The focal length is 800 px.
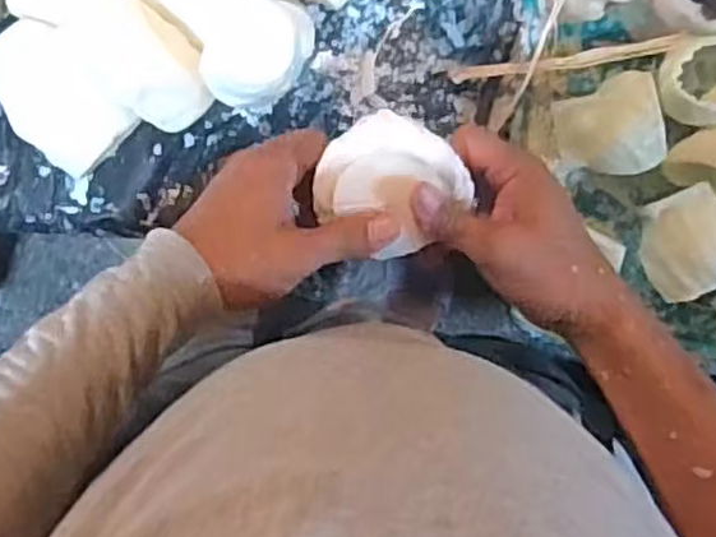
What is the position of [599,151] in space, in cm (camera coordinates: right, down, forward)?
(17.6, -8.9, 59.1)

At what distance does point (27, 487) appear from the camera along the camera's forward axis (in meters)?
0.379

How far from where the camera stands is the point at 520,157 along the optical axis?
18.10 inches

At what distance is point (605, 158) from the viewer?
0.592 m

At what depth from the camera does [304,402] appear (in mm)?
316

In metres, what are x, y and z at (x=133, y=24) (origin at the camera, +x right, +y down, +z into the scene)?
(-0.170, -0.185, 0.577)

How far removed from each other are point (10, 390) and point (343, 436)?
179 mm

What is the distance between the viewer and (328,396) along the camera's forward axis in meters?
0.318

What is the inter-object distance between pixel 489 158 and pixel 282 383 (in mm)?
202

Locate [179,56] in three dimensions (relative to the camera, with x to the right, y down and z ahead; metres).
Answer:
(-0.134, -0.159, 0.575)

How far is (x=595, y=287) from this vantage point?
1.458 feet

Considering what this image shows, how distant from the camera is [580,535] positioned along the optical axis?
0.276 m

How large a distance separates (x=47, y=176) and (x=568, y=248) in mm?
411

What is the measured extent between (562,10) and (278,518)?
0.477 meters

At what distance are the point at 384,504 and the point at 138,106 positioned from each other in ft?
1.336

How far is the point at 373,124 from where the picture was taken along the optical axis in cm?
45.4

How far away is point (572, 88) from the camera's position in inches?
25.66

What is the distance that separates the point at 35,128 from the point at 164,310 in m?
0.262
